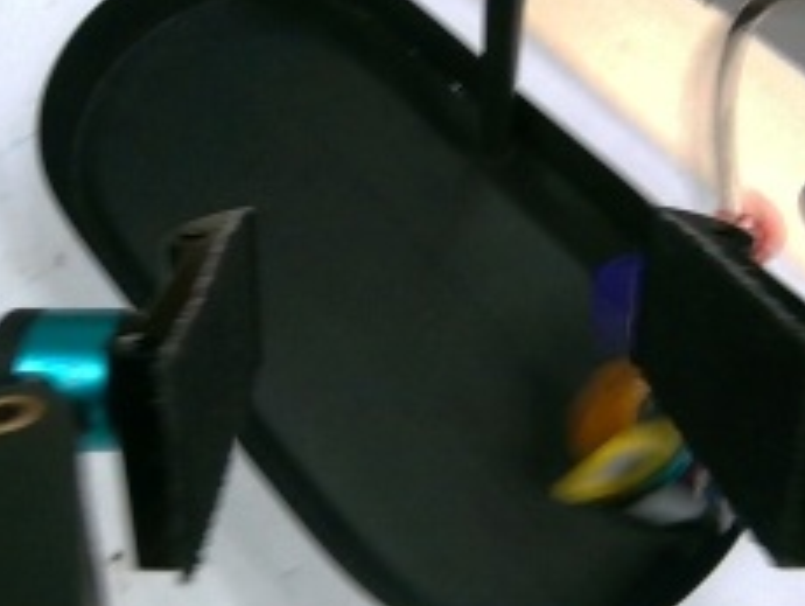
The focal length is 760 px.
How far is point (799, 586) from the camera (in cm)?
23.1
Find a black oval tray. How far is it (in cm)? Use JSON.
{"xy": [260, 89], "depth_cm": 32.2}
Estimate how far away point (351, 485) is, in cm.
25.2
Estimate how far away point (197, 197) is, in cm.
30.4
